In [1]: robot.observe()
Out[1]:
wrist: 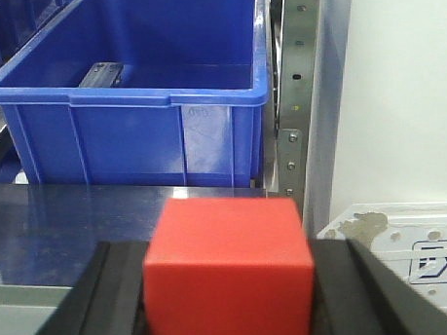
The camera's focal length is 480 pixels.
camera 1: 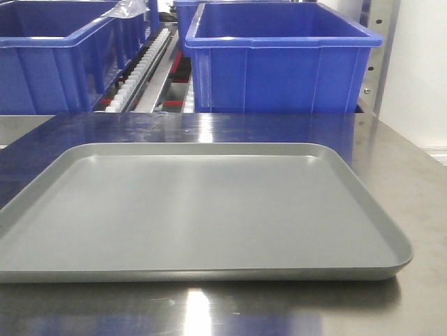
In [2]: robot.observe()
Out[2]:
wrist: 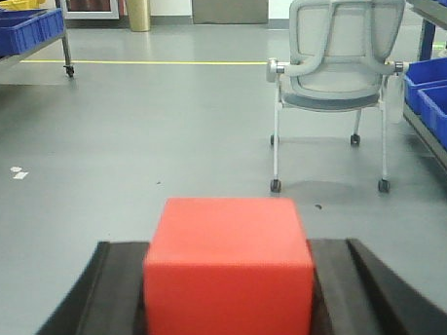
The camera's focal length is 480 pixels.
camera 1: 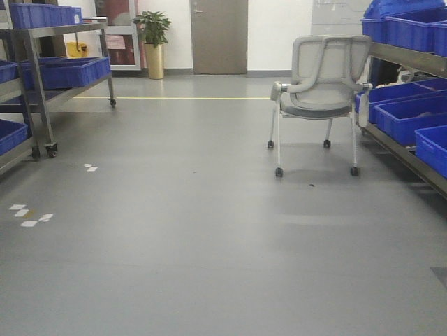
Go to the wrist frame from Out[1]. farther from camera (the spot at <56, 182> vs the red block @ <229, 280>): the spot at <56, 182>
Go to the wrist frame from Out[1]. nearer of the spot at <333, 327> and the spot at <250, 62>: the spot at <333, 327>
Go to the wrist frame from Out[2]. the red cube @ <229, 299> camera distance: 9.2 cm
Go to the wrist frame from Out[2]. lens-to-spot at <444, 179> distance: 216.4 cm
